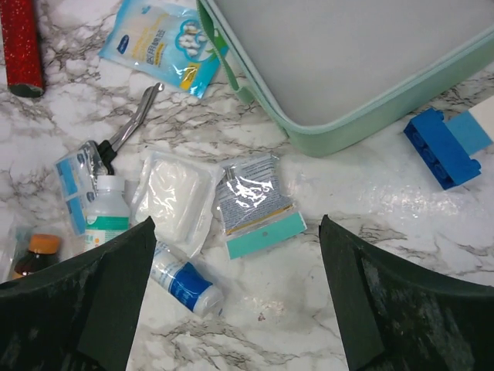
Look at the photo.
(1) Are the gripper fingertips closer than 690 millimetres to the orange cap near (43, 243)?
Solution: Yep.
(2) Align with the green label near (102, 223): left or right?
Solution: Left.
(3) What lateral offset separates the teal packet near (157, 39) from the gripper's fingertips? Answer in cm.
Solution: Left: 10.0 centimetres.
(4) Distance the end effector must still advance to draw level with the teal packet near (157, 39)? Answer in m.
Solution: ~0.281 metres.
